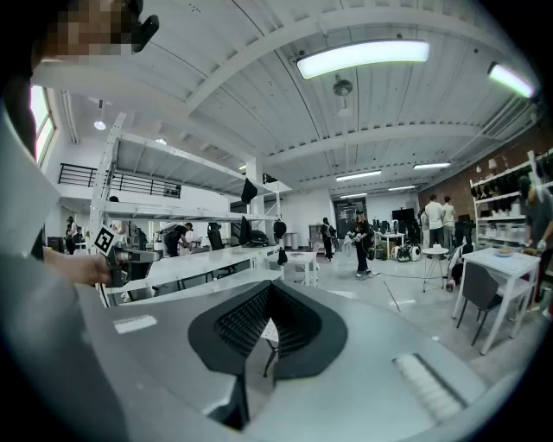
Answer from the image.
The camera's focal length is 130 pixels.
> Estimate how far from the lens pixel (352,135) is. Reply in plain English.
Pixel (352,135) sits 187.0 cm from the camera.
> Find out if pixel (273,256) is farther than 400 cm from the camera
No.
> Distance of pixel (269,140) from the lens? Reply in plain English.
Pixel (269,140) is at a depth of 222.1 cm.
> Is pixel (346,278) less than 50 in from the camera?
No.
